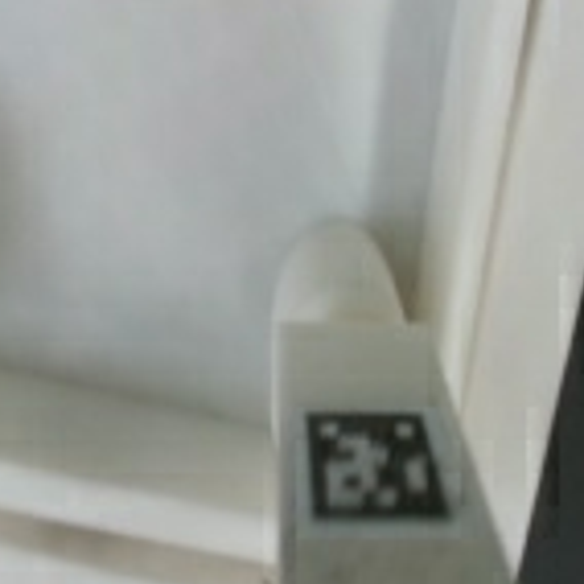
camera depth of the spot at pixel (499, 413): 6 inches
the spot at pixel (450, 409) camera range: 4 inches
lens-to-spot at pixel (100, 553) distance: 6 inches
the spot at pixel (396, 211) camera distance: 6 inches
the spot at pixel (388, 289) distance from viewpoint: 6 inches
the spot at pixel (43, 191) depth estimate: 6 inches
